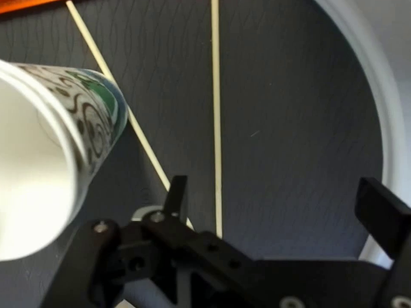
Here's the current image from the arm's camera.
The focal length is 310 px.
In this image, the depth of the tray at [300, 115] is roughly 25 centimetres.
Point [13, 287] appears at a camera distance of 29 centimetres.
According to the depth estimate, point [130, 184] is 27 centimetres from the camera.
